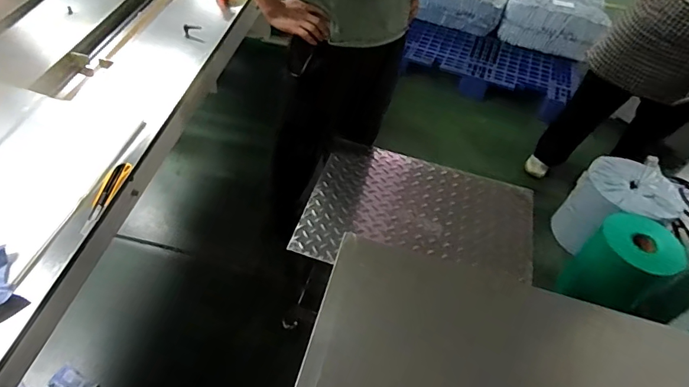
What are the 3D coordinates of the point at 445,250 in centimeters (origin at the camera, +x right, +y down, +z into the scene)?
(28.9, 16.6, 129.7)

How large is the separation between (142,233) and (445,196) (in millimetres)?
1291

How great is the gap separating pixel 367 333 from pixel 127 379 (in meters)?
1.247

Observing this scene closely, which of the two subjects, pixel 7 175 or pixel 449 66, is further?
pixel 449 66

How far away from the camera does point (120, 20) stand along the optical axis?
4.498 feet

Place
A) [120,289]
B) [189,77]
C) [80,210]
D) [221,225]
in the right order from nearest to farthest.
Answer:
1. [80,210]
2. [189,77]
3. [120,289]
4. [221,225]

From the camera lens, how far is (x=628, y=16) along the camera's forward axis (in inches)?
70.81

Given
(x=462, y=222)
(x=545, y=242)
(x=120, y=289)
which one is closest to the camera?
(x=462, y=222)

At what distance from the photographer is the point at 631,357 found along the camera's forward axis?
98.2 centimetres

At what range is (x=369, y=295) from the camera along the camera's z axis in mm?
927

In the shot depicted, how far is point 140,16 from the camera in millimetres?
1416

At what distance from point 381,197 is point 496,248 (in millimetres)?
366

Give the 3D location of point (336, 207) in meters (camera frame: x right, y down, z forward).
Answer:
(-0.027, 0.043, 1.347)

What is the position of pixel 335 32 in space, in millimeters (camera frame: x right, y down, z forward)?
(-26, -422, 1159)

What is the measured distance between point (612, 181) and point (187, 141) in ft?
6.100

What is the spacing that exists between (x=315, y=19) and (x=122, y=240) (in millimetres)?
1028

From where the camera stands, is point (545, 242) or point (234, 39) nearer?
point (234, 39)

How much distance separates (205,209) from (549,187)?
67.10 inches

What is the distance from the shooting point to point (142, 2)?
145.1 cm

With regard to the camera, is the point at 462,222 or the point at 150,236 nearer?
the point at 462,222

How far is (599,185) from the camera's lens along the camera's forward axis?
191.3cm

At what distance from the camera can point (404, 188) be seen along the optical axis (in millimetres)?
1428

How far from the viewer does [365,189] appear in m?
1.369
